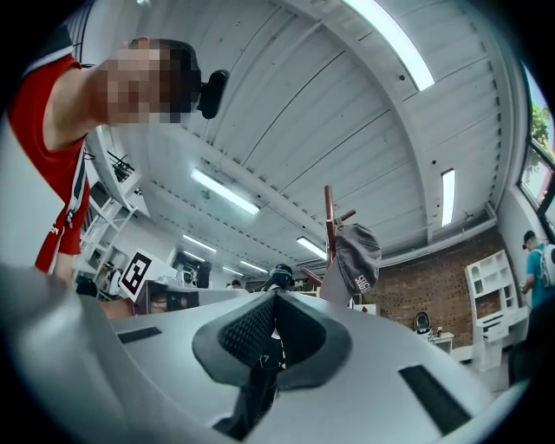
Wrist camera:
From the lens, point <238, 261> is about 492 centimeters away.
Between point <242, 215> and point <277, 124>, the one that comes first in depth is point <277, 124>.
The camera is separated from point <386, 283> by 244 centimeters.
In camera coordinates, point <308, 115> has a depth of 112 centimeters.
